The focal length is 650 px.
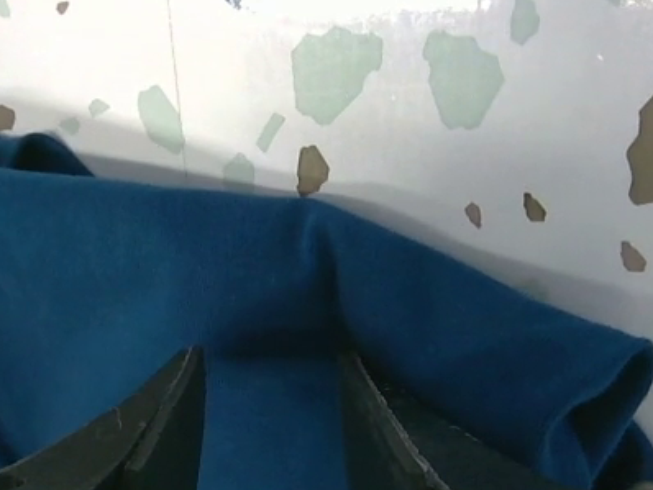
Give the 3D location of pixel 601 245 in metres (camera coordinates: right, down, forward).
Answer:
(0.051, 0.000, 0.125)

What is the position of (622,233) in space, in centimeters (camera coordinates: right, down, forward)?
(5.4, -0.2, 12.3)

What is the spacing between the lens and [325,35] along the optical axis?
0.14 metres

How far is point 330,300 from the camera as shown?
0.14m

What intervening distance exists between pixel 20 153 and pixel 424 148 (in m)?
0.12

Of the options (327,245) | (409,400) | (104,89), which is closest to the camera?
(409,400)

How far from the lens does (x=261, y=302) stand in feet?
0.48

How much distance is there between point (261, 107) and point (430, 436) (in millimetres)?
90

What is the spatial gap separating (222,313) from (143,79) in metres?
0.07

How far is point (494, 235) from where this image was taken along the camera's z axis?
0.442 ft

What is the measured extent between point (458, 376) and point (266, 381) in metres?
0.05

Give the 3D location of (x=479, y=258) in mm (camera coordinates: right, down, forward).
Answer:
(32, 3, 137)

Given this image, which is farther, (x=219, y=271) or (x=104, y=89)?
(x=104, y=89)

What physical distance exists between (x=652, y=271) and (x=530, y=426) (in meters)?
0.04

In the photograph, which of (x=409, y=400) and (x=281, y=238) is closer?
(x=409, y=400)

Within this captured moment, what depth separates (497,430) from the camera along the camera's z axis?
0.12 m

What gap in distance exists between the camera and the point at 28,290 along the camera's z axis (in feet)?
0.59

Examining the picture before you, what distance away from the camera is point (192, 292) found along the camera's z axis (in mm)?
153

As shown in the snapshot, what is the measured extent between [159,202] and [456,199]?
0.227 ft

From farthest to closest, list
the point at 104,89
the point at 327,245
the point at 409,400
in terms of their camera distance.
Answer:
the point at 104,89
the point at 327,245
the point at 409,400

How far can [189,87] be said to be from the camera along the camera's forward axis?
0.528ft

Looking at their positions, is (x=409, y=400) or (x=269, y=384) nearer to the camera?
(x=409, y=400)

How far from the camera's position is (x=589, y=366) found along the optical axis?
117 mm
